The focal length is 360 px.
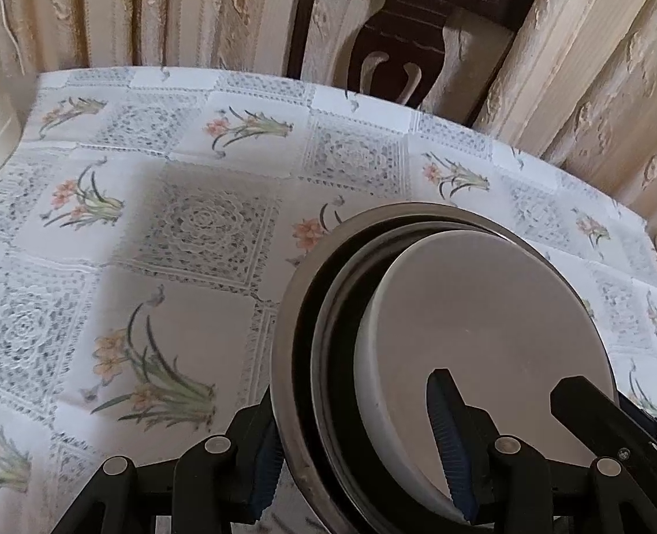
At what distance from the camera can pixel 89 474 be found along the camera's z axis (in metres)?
0.128

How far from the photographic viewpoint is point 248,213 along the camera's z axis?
0.792ft

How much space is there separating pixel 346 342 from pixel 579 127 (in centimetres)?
69.6

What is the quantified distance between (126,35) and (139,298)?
61.0cm

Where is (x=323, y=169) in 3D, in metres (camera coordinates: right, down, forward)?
(-0.005, -0.079, 0.282)

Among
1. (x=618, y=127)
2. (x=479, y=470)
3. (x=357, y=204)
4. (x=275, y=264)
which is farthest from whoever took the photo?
(x=618, y=127)

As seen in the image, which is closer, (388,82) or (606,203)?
(606,203)

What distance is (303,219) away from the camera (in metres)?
0.248

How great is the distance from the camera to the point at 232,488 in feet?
0.215

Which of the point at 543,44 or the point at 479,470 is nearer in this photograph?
the point at 479,470

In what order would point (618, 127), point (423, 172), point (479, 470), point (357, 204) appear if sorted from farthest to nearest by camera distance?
point (618, 127)
point (423, 172)
point (357, 204)
point (479, 470)

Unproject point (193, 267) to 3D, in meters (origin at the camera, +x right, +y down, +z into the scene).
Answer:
(-0.084, 0.000, 0.209)

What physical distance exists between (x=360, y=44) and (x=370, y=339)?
59.7cm

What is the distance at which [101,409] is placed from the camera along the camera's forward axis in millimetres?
149

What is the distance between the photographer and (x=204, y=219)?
0.231 m

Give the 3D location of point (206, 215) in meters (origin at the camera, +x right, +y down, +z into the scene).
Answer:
(-0.084, -0.036, 0.234)

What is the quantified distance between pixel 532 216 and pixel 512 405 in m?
0.249

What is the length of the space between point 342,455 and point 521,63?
22.30 inches

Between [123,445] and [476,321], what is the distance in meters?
0.182

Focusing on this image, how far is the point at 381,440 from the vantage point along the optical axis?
0.084 m

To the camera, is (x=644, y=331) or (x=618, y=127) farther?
(x=618, y=127)

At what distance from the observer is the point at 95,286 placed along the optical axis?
0.612 feet

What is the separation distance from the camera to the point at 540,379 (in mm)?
133
